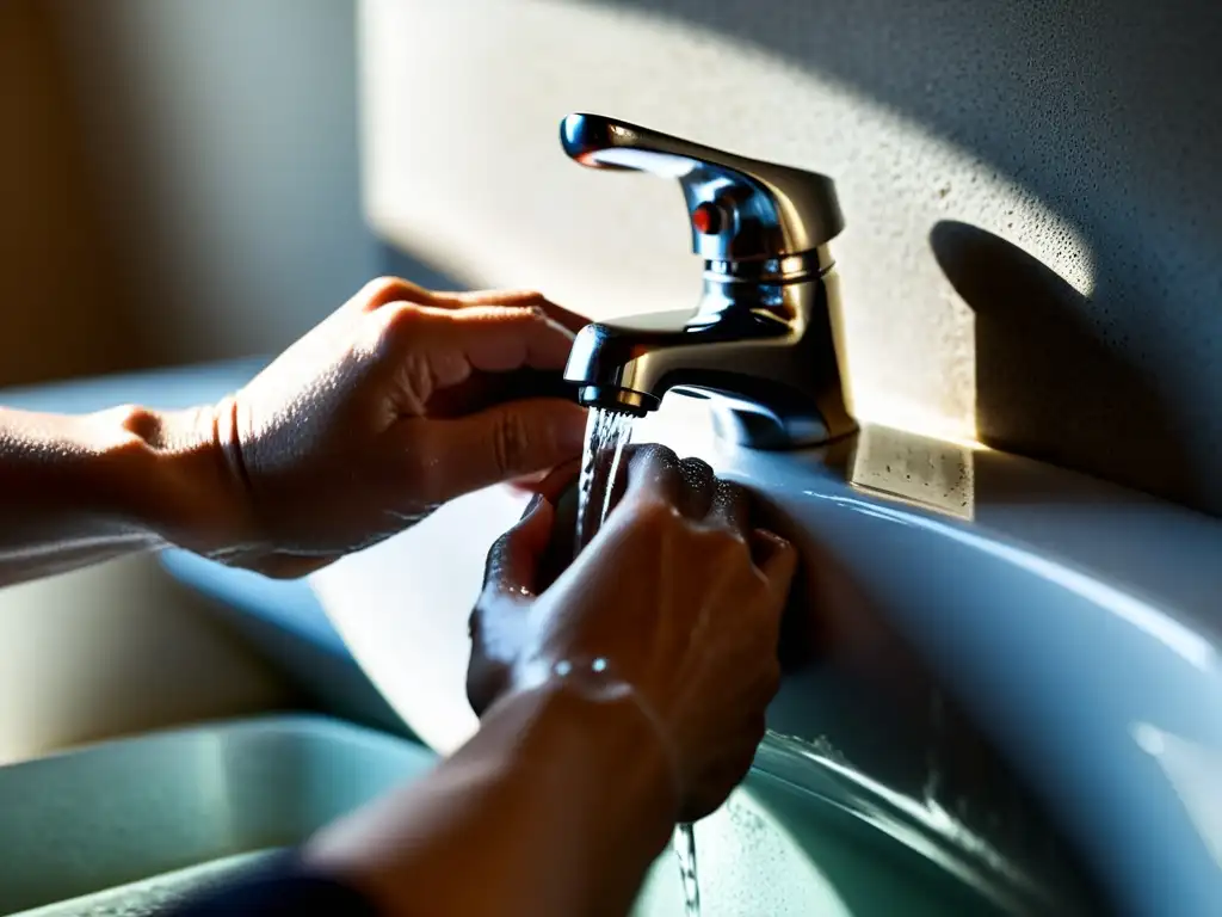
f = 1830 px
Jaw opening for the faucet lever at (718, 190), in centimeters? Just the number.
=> 3.6
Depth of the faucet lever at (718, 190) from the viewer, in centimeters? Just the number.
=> 62.4
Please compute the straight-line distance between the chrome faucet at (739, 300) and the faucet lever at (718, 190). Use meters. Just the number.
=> 0.040
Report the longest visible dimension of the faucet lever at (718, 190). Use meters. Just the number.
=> 0.101
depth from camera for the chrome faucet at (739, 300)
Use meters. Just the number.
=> 0.639
